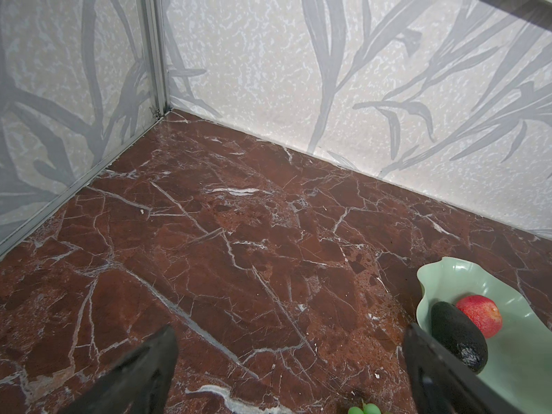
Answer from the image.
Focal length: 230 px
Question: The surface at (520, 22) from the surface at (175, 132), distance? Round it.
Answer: 27 in

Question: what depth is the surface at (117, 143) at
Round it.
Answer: 20 in

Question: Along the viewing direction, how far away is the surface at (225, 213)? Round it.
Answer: 16 in

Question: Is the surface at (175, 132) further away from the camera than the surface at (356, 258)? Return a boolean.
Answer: true

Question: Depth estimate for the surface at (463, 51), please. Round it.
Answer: 17 in

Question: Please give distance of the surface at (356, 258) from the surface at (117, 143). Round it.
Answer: 21 in

